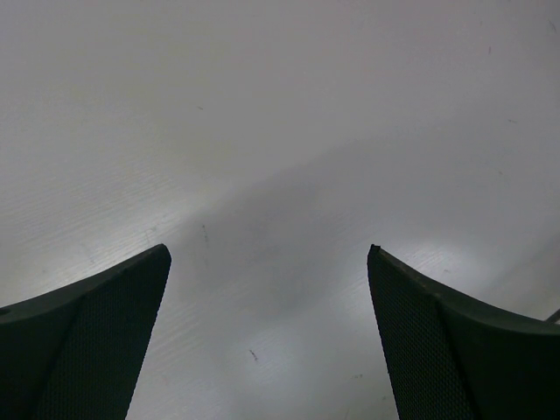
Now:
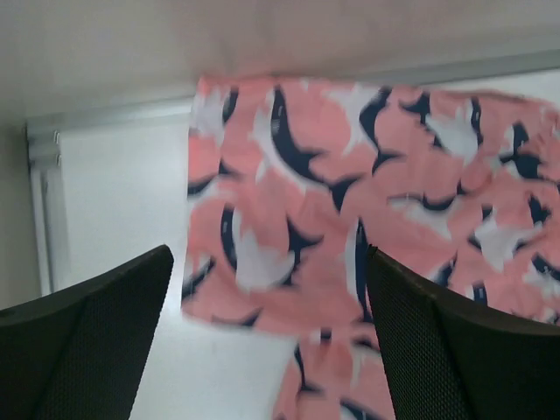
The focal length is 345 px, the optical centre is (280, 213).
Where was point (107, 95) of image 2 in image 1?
out of view
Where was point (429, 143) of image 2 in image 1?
out of view
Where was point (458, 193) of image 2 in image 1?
out of view
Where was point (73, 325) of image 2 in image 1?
on the gripper
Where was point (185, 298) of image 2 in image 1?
out of view
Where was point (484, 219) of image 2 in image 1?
out of view
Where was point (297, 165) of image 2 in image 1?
out of view
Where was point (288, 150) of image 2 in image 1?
out of view
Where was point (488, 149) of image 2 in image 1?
out of view
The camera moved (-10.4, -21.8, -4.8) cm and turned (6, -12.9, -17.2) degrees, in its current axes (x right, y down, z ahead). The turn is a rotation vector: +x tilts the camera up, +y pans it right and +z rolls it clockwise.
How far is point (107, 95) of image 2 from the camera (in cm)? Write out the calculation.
Same point in image 1: out of view, so can't triangulate
Depth ~ 37.1 cm
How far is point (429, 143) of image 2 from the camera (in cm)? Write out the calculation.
Same point in image 1: out of view, so can't triangulate
Depth ~ 44.5 cm
